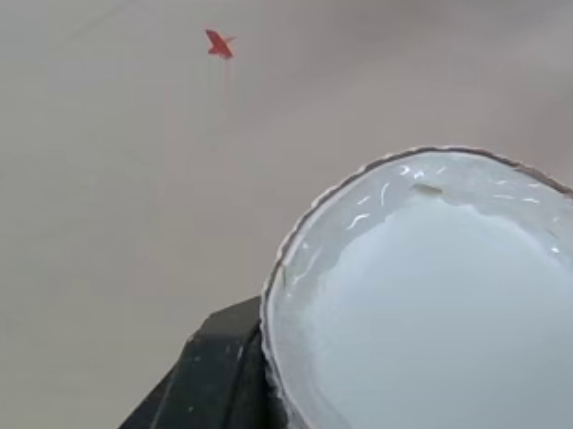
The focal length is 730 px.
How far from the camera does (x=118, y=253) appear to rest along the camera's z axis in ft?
0.595

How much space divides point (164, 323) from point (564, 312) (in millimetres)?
105

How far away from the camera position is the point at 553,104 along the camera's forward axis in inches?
9.61

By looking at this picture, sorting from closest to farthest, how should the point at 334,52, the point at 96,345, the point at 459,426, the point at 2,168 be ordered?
the point at 459,426, the point at 96,345, the point at 2,168, the point at 334,52

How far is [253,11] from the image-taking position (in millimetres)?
260

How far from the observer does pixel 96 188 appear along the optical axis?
19.6cm

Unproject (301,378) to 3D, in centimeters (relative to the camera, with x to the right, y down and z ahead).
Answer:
(0.2, 1.7, 7.6)

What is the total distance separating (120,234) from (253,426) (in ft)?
0.382

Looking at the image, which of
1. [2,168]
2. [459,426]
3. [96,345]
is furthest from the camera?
[2,168]

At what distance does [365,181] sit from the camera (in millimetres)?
96

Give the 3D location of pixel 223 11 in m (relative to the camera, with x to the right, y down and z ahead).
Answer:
(-0.020, -0.069, 0.258)

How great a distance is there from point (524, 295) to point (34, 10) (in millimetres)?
209

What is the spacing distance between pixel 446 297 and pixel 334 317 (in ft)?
0.046

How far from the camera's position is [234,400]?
0.238 ft

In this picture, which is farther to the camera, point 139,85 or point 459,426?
point 139,85

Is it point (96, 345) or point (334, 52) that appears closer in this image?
point (96, 345)

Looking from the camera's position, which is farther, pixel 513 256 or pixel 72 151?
pixel 72 151

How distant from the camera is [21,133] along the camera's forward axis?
20.8cm

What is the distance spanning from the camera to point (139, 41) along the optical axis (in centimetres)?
24.2

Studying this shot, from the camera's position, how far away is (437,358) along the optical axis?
0.259ft

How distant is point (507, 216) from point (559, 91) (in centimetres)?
17.8

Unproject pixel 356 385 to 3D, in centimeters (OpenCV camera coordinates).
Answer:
(0.7, 1.8, 7.6)

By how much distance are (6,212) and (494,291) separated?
13.8 centimetres
